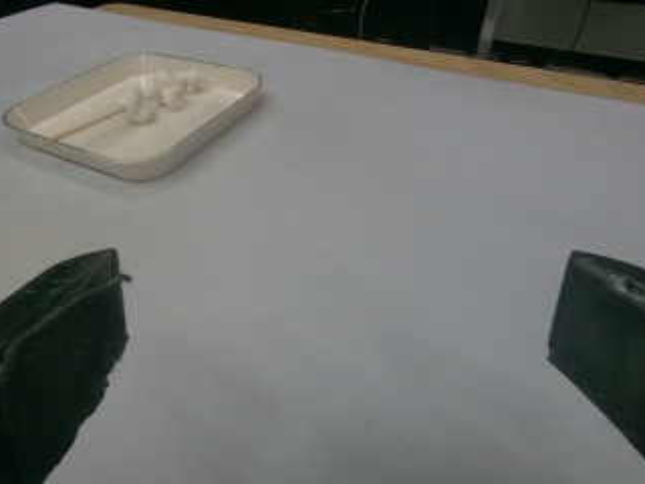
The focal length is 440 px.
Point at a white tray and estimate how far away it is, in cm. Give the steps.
Position in the image: (109, 146)
Endpoints: (53, 154), (245, 70)
Span in pixels = √((245 − 53)² + (154 − 70)²) = 210 px
Actual span ≈ 16.0 cm
Distance = focal length × actual span ÷ span in pixels = 440 × 16.0 ÷ 210 = 33.5 cm
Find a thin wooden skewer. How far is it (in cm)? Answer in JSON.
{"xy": [117, 111], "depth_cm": 34.4}
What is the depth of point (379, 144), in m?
0.30
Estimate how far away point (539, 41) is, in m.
1.49
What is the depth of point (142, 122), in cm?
33.0
